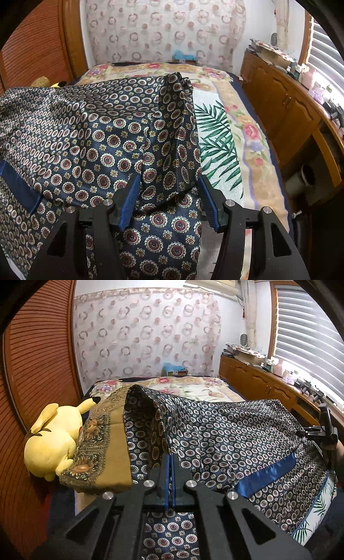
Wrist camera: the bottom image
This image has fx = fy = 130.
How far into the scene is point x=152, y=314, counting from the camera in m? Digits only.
1.37
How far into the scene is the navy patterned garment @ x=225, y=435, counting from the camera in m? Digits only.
0.28
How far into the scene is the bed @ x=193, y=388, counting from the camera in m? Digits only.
1.20
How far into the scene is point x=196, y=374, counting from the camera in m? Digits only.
2.06
